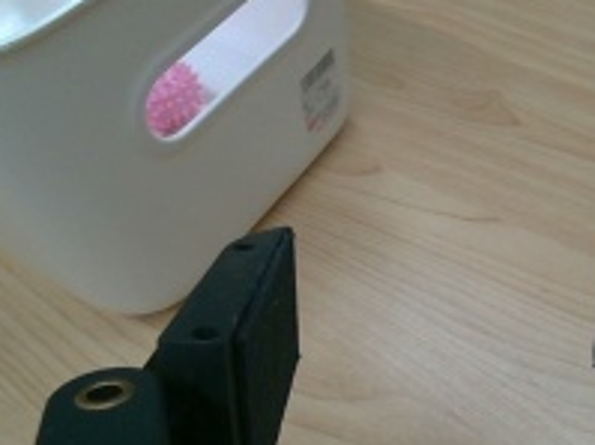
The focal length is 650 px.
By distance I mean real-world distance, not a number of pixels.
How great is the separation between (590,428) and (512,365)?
1.49 inches

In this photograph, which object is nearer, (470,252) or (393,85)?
(470,252)

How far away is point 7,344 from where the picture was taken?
0.302 m

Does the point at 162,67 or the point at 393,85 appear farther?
the point at 393,85

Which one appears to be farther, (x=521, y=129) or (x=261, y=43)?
(x=261, y=43)

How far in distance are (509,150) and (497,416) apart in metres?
0.140

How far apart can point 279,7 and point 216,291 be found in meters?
0.289

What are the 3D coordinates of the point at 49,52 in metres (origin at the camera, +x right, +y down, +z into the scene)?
(-0.063, -0.044, 0.182)

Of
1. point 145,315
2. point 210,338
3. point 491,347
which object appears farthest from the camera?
point 145,315

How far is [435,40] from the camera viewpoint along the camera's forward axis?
1.242 ft

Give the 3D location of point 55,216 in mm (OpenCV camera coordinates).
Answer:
(-78, -2, 228)

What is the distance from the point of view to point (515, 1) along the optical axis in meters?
0.389

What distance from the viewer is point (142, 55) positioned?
8.06 inches

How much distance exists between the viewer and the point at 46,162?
207 millimetres

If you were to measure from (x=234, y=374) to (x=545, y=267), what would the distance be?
0.760 feet

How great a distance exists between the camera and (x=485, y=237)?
11.42 inches

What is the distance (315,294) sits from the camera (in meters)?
0.288

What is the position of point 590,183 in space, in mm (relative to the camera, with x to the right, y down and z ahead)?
(141, -19, 297)

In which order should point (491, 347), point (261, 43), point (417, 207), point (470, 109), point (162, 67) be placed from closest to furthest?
point (162, 67) → point (491, 347) → point (417, 207) → point (470, 109) → point (261, 43)

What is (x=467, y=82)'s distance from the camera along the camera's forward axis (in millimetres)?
353

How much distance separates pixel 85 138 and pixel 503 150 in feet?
0.660

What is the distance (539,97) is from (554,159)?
46 millimetres

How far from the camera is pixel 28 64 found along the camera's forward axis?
7.12 inches
